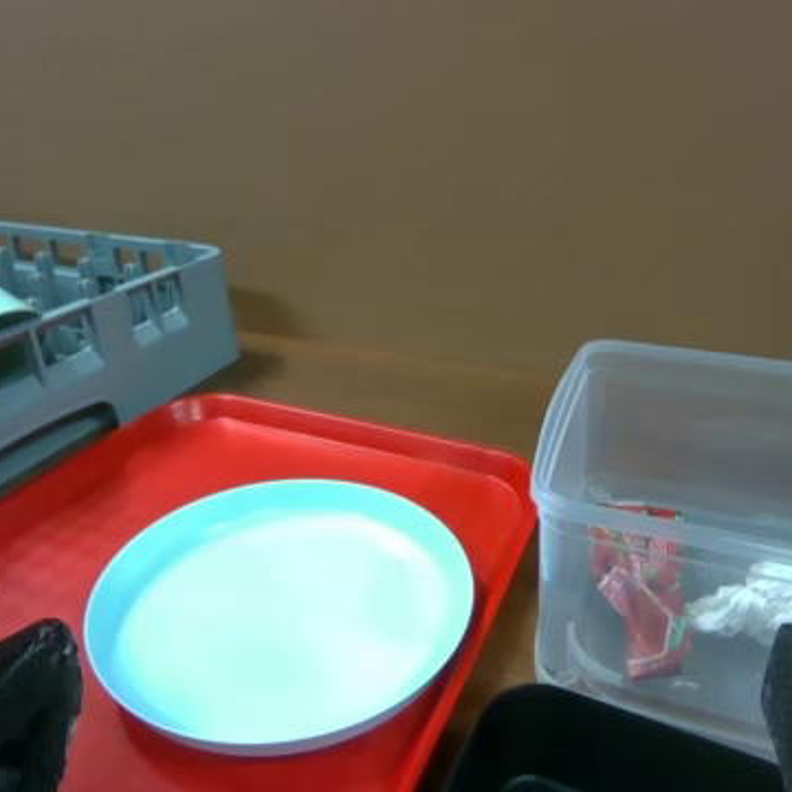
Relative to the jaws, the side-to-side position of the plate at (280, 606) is 0.073m to the left.
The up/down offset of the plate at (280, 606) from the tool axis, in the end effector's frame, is 0.177m down.
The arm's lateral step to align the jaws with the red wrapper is 0.082m to the right.
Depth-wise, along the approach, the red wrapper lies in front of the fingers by 0.152m.
